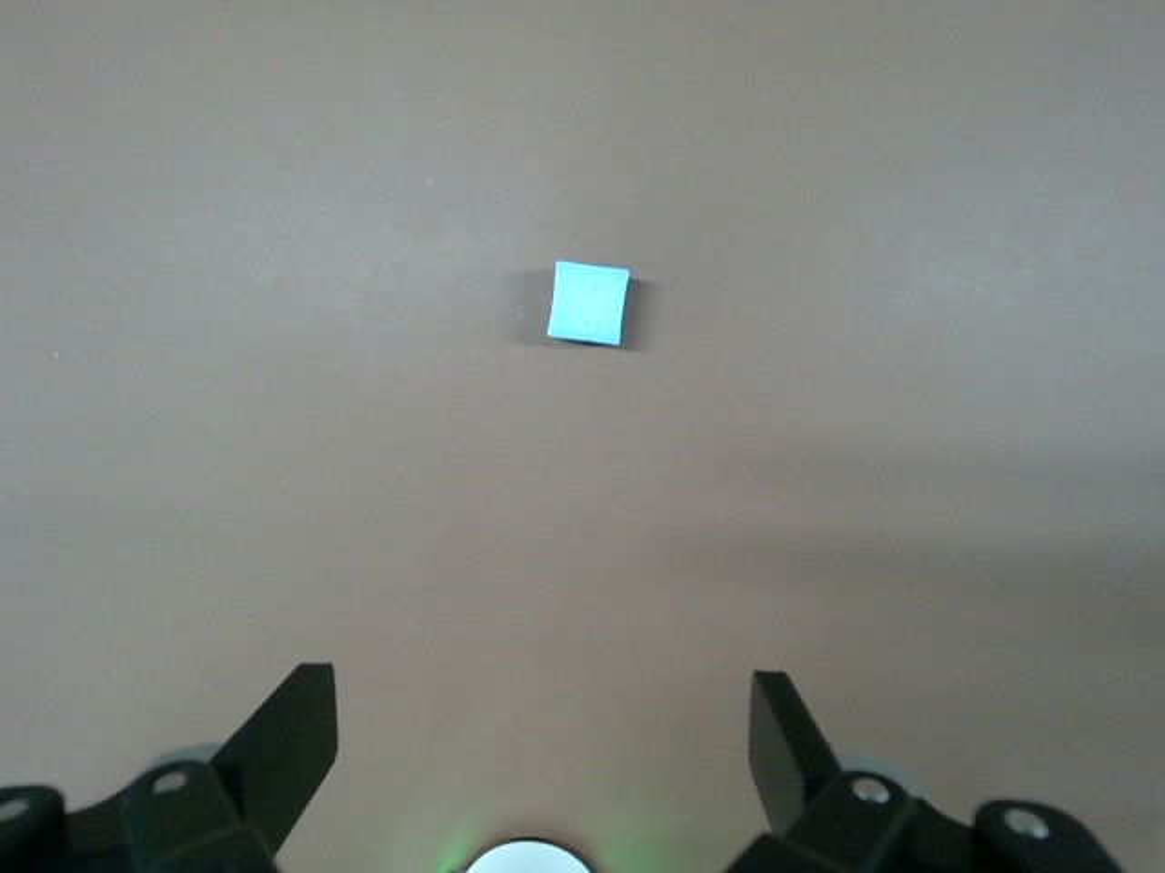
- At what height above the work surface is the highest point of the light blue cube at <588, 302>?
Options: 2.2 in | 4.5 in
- 2.2 in
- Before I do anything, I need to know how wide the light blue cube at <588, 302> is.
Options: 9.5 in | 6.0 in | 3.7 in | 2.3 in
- 2.3 in
